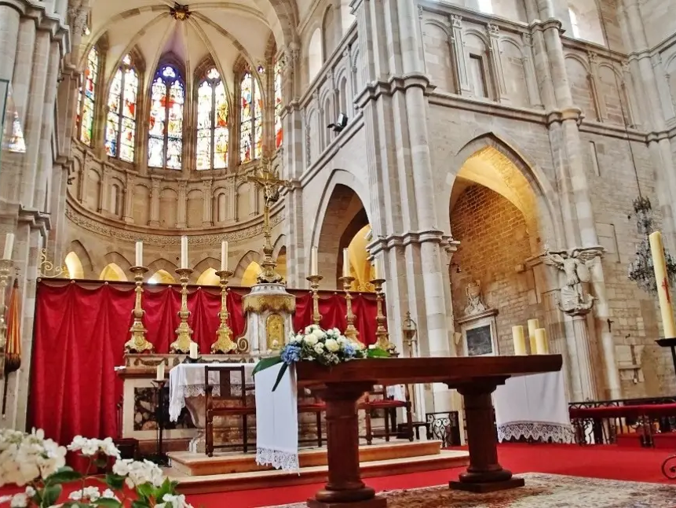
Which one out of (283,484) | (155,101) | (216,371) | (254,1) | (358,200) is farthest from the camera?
(155,101)

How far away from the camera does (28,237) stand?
31.5ft

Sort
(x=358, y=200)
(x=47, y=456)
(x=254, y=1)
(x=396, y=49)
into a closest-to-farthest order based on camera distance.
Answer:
(x=47, y=456) → (x=396, y=49) → (x=358, y=200) → (x=254, y=1)

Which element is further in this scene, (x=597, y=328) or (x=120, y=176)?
(x=120, y=176)

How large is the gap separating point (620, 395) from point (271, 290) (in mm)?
8159

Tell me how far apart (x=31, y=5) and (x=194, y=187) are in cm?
1142

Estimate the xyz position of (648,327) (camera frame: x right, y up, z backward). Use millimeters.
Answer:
(6976, -1647, -13376)

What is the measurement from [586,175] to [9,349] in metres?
12.2

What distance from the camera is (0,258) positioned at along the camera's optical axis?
416 cm

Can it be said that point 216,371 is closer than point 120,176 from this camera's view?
Yes

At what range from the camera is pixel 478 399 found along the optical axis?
4.76 metres

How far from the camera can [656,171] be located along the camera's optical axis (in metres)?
14.9

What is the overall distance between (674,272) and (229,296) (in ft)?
32.3

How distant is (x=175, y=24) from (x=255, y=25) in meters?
3.03

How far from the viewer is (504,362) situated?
4.40 metres

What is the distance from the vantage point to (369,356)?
14.3 ft

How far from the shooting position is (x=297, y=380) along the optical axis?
4.00 m

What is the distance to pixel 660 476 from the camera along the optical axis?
4842 millimetres

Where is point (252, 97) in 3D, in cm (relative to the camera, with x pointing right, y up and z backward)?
(-314, 576, -2208)

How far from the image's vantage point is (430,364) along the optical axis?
13.6 ft

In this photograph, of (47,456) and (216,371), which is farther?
(216,371)

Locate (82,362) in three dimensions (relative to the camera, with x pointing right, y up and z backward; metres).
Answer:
(-4.13, -1.76, -9.73)

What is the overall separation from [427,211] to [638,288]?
230 inches
